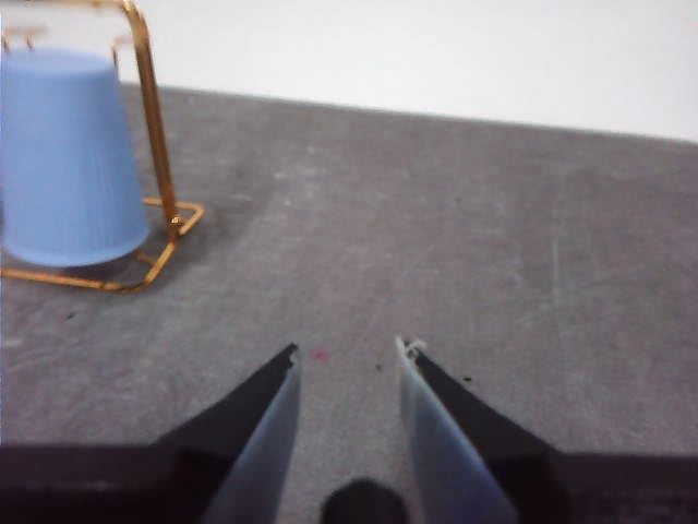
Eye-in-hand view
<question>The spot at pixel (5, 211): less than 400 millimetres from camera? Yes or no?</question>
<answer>Yes</answer>
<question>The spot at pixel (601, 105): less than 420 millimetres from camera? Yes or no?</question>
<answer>No</answer>
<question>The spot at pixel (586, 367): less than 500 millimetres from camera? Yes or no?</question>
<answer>Yes</answer>
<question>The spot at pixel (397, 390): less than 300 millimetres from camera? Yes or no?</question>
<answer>Yes</answer>
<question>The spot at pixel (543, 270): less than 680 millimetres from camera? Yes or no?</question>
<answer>Yes</answer>
